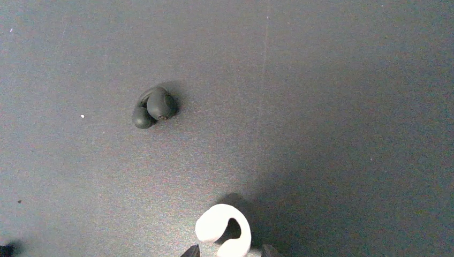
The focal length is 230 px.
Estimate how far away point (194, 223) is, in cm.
12.3
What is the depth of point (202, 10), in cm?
13.6
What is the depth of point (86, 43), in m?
0.164
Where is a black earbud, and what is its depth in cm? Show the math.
Position in the image: (155, 109)
Edge pixels: (132, 115), (172, 97)
Apparent size = √((172 − 132)² + (115 − 97)²) = 44 px
True size ≈ 2.5 cm
Depth = focal length × true size ÷ apparent size = 230 × 2.5 ÷ 44 = 13.1 cm
